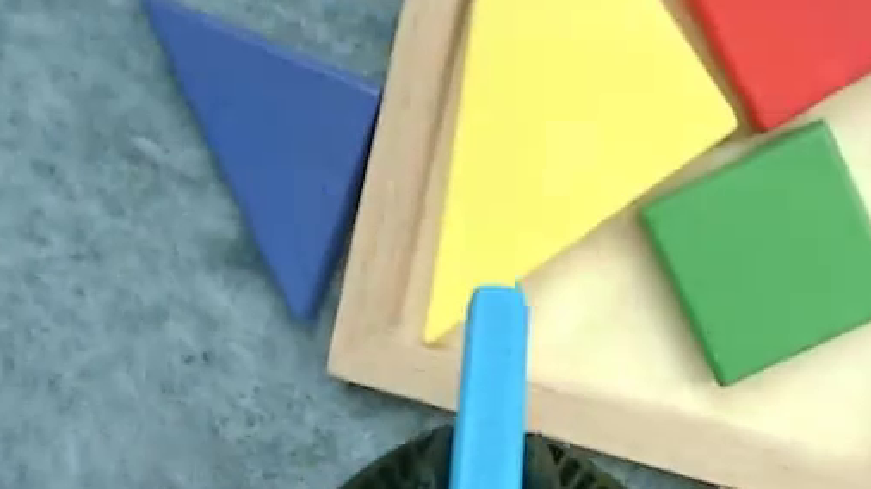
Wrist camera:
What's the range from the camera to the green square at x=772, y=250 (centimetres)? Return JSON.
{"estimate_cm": 13.5}

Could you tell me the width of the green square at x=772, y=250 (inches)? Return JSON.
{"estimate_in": 1.4}

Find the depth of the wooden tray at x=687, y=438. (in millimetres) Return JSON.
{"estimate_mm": 143}

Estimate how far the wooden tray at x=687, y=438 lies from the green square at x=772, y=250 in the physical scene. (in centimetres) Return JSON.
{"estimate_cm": 3.7}

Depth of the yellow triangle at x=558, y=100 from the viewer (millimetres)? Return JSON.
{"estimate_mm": 134}

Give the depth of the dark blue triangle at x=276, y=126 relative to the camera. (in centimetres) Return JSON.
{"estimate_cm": 14.1}

